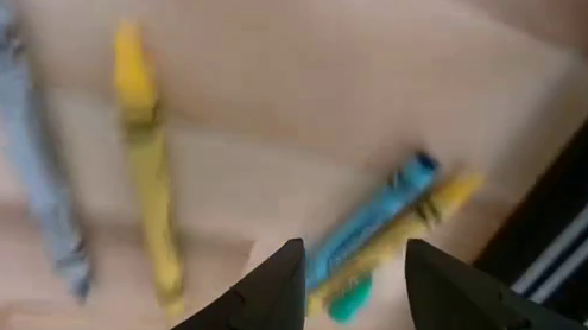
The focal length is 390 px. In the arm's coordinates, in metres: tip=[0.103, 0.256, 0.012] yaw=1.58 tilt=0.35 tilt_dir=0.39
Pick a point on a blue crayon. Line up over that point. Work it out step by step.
Blue crayon: at (413, 178)
Going straight down, the gripper lands at: (349, 206)
Offset right in the picture ≈ 0.019 m
Offset up in the picture ≈ 0.011 m
Picture right, in the arm's axes = (cos(yaw), sin(yaw)) = (cos(1.58), sin(1.58)) = (-0.009, 1.000)
Picture up, in the arm's axes = (-sin(yaw), cos(yaw)) = (-1.000, -0.009)
Move = offset right · picture right + offset up · picture up = 0.019 · (-0.009, 1.000) + 0.011 · (-1.000, -0.009) = (-0.011, 0.019) m
New position = tip + move = (0.103, 0.256) + (-0.011, 0.019) = (0.092, 0.275) m
Distance to move = √((-0.011)² + 0.019²) = 0.022 m
Lined up before the move (within 0.02 m)? 0.022 ≥ 0.02, so no
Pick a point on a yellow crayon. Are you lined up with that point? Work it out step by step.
Yellow crayon: at (141, 125)
Going straight down, the gripper lands at: (349, 206)
Offset right in the picture ≈ -0.054 m
Offset up in the picture ≈ 0.035 m
Picture right, in the arm's axes = (cos(yaw), sin(yaw)) = (cos(1.58), sin(1.58)) = (-0.009, 1.000)
Picture up, in the arm's axes = (-sin(yaw), cos(yaw)) = (-1.000, -0.009)
Move = offset right · picture right + offset up · picture up = -0.054 · (-0.009, 1.000) + 0.035 · (-1.000, -0.009) = (-0.035, -0.054) m
New position = tip + move = (0.103, 0.256) + (-0.035, -0.054) = (0.068, 0.202) m
Distance to move = √((-0.035)² + (-0.054)²) = 0.064 m
Lined up (within 0.02 m)? 0.064 ≥ 0.02, so no
